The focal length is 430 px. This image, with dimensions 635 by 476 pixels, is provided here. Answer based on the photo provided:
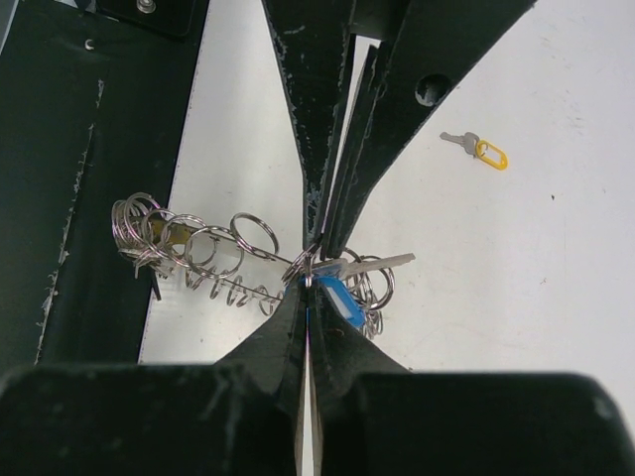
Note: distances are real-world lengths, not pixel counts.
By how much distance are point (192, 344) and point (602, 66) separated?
2.113 ft

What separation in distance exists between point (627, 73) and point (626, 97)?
3.9 cm

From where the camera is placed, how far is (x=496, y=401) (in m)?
0.03

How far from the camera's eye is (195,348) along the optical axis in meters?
0.32

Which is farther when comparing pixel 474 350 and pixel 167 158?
pixel 474 350

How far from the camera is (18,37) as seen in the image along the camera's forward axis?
11.69 inches

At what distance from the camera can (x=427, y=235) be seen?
42.1 cm

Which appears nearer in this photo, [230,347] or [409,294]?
[230,347]

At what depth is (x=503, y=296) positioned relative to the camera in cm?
45.0

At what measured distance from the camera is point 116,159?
31.2 centimetres

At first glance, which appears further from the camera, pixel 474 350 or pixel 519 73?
pixel 519 73

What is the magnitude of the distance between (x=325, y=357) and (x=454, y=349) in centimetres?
36.5

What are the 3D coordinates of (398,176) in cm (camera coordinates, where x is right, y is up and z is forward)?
(7.8, 6.0, 41.7)

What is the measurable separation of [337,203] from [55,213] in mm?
242

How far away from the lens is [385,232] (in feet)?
1.31

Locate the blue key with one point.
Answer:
(339, 301)

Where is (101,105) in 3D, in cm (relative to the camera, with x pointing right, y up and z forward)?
(-16.0, 9.8, 31.3)

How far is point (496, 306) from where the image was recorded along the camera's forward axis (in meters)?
0.44
